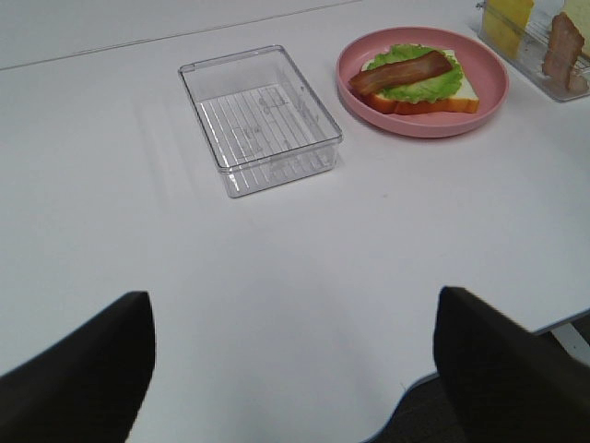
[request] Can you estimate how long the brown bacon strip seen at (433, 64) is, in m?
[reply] 0.125
